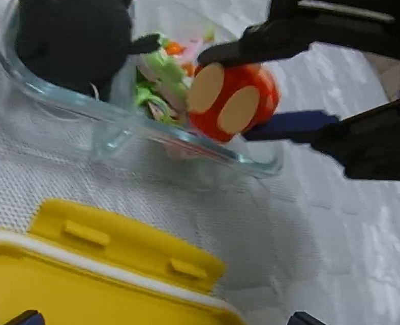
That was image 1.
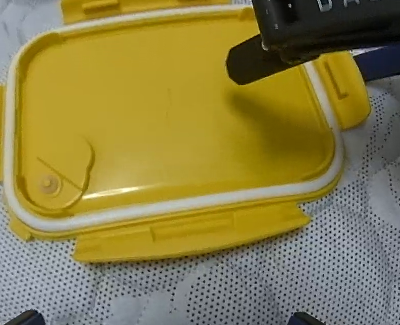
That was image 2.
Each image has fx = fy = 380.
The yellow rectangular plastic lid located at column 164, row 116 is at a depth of 20.9 cm.
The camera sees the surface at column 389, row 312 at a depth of 17.4 cm.
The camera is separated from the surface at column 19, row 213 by 17.6 cm.
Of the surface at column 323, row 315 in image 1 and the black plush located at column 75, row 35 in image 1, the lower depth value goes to the black plush located at column 75, row 35 in image 1.
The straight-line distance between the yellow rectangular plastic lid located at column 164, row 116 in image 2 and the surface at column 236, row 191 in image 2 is 5.8 cm.
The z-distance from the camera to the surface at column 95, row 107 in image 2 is 20.9 cm.
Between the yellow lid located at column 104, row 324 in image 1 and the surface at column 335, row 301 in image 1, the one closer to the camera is the yellow lid located at column 104, row 324 in image 1.
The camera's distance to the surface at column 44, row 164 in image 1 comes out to 20.0 cm.
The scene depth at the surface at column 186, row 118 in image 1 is 28.6 cm.
